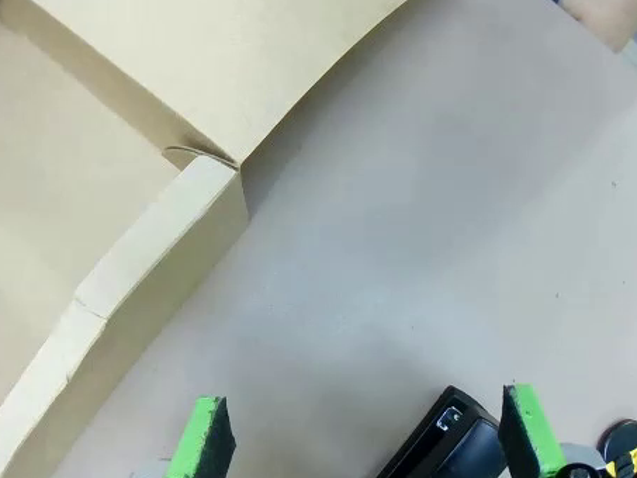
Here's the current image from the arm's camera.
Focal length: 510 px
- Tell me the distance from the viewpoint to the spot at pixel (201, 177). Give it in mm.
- around 177 millimeters
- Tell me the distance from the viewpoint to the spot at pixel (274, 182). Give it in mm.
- around 268 millimeters
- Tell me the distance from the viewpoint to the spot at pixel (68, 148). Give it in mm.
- around 261 millimeters
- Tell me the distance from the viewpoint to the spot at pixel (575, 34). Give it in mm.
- around 305 millimeters
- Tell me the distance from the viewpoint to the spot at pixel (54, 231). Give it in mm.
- around 252 millimeters
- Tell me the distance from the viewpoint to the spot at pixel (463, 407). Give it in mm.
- around 232 millimeters
